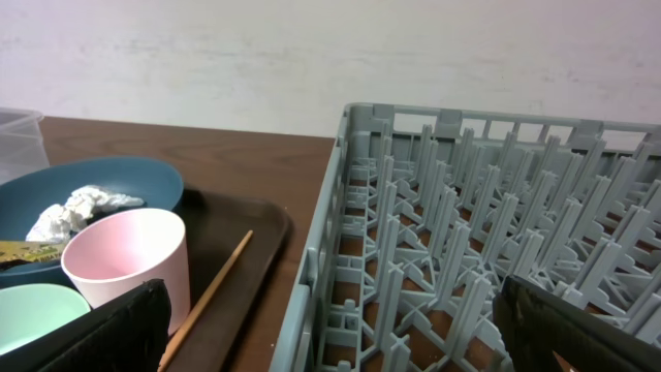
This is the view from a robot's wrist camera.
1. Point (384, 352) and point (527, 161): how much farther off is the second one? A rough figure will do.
135 mm
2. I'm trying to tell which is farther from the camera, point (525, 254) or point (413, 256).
Point (413, 256)
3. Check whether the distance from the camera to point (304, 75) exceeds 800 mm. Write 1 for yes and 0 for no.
0
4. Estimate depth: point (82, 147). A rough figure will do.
552 mm
